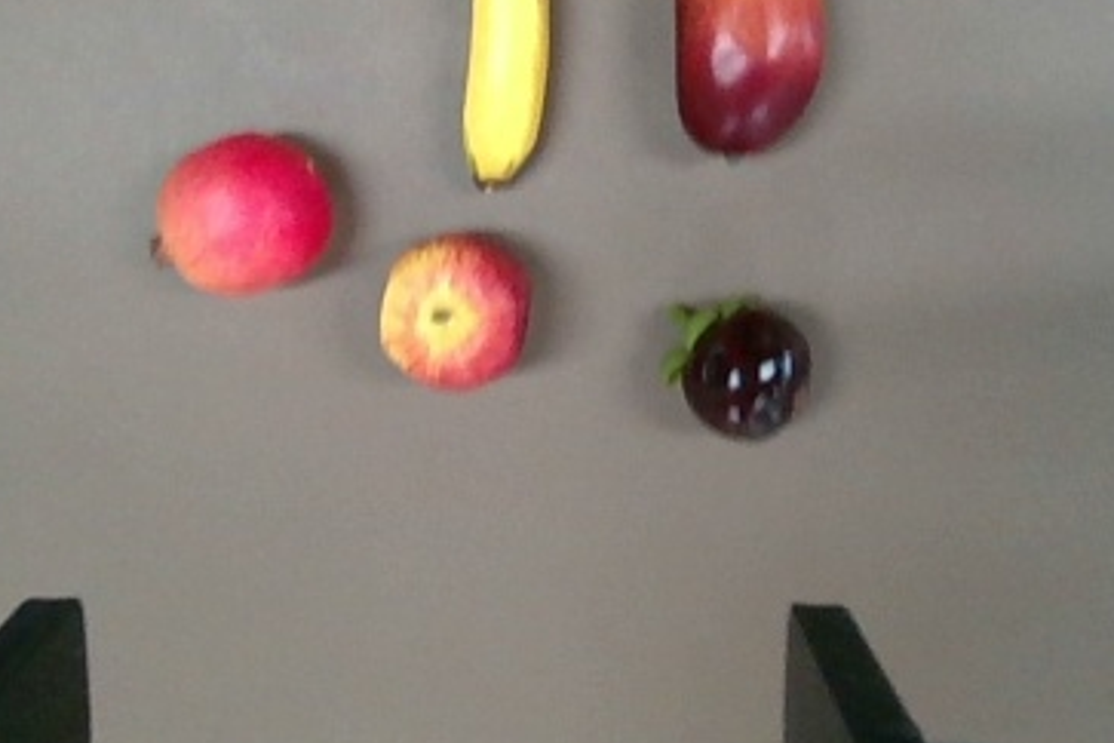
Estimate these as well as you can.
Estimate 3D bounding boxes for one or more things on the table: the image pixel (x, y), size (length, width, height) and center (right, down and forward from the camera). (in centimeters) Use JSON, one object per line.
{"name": "red apple", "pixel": [243, 213], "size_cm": [7.2, 6.9, 7.1], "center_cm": [-14.0, -7.5, 54.9]}

